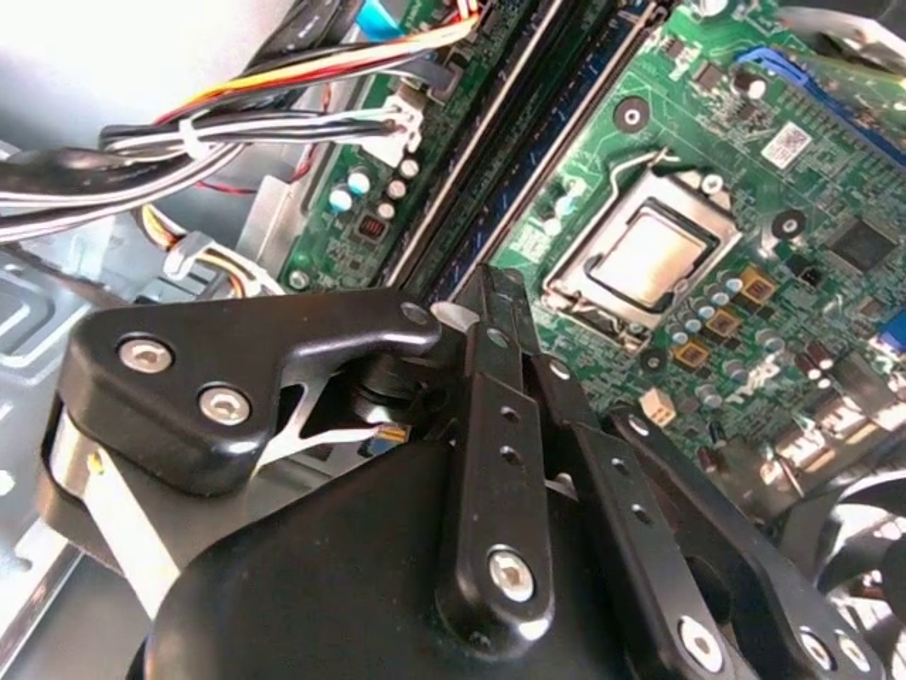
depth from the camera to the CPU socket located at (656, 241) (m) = 0.21
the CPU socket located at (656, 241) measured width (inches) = 3
